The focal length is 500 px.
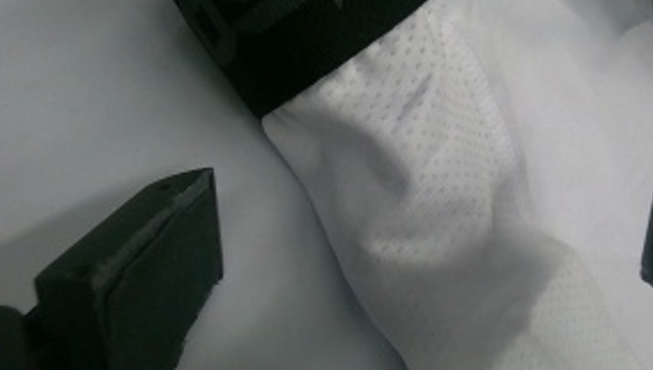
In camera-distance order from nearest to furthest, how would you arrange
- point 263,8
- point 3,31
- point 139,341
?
point 139,341
point 263,8
point 3,31

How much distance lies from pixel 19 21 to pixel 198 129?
0.042m

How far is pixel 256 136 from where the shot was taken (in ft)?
0.381

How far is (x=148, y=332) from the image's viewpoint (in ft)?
0.219

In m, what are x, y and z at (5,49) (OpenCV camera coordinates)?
(-0.063, -0.027, 0.106)

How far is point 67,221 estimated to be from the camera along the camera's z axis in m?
0.095

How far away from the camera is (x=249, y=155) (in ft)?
0.366

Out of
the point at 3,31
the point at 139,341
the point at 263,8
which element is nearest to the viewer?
the point at 139,341

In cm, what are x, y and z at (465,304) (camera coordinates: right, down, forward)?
(3.0, 2.6, 10.5)

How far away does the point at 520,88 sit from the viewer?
15.3 centimetres

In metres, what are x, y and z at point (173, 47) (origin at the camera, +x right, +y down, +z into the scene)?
(-0.035, -0.032, 0.118)

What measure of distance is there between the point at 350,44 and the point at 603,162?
11.3 cm

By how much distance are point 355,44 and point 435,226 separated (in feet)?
0.125

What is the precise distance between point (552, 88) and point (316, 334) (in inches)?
4.53

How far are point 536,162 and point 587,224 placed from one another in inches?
0.96

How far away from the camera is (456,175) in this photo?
0.309ft

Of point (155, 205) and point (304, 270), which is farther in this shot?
point (304, 270)

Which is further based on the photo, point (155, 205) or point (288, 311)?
point (288, 311)

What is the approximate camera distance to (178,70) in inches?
4.57

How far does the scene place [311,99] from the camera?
0.091m

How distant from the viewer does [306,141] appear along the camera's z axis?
0.103m

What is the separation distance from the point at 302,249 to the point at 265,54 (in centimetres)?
4.1
